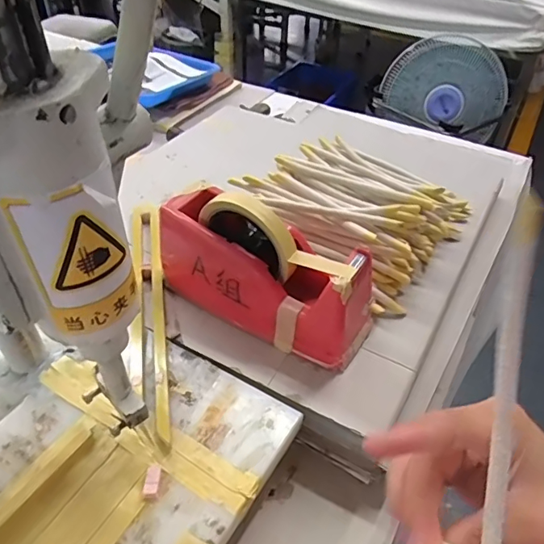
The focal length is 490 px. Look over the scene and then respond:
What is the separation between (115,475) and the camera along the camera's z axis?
0.35 meters

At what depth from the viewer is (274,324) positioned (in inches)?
16.84

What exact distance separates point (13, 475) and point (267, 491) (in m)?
0.20

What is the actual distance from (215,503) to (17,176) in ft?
0.84

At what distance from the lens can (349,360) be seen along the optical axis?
422 millimetres

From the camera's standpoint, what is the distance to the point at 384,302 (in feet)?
1.54

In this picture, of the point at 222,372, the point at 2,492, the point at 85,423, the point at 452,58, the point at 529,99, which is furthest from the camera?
the point at 529,99

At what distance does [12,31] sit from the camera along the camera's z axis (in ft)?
0.58

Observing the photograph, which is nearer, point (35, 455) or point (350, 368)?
point (35, 455)

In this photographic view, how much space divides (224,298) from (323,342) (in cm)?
9.7

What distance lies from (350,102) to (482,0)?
72.2 cm

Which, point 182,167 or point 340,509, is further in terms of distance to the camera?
point 182,167

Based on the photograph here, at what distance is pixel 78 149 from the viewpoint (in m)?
0.20

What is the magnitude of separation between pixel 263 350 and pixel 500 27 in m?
1.60

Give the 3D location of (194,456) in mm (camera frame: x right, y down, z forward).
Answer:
(-58, 138, 366)

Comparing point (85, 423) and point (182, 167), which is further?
point (182, 167)

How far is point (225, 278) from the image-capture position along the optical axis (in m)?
0.42

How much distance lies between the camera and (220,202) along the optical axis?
40.6 centimetres

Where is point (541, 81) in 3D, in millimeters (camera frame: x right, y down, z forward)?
(951, -675, 1726)

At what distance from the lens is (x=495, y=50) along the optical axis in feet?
5.27

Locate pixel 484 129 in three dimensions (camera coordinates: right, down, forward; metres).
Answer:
(0.709, -0.475, 1.628)

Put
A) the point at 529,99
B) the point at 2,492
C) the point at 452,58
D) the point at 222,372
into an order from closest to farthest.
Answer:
the point at 2,492 → the point at 222,372 → the point at 452,58 → the point at 529,99

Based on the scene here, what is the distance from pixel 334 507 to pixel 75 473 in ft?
0.68
